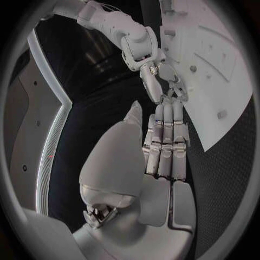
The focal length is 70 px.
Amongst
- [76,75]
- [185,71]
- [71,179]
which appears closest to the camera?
[185,71]

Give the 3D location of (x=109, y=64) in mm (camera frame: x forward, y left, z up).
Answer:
(1080, 391, 933)

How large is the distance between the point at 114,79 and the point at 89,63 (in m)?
0.558

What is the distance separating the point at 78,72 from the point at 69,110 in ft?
2.597

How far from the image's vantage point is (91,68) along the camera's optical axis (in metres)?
1.067

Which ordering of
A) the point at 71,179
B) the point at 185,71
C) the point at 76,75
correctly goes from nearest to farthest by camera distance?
the point at 185,71, the point at 71,179, the point at 76,75

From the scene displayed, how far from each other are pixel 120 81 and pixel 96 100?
556 mm

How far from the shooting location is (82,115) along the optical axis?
1.238m

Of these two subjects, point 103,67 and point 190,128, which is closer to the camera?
point 190,128

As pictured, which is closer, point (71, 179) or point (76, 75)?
point (71, 179)

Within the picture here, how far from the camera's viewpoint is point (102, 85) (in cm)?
134.2

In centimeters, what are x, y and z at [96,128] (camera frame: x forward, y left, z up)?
(100.4, 50.0, 2.1)

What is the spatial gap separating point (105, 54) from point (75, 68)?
62.9 centimetres

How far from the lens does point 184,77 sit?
0.601ft

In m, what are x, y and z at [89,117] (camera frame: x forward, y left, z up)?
(1.146, 0.714, 0.181)

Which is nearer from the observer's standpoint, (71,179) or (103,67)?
(71,179)

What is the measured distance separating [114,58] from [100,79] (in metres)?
0.439

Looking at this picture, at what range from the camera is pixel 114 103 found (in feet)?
3.629

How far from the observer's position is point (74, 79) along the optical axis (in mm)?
1118

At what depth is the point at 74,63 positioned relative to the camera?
2.954 ft

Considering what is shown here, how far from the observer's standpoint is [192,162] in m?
0.212

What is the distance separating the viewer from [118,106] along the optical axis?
1063 mm

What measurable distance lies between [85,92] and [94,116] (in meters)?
0.716
